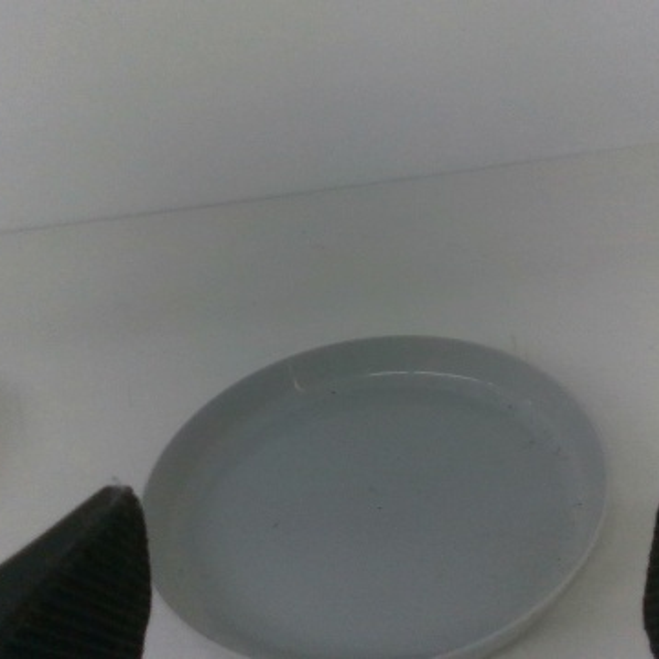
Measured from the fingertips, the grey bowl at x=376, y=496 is 224 millimetres away.
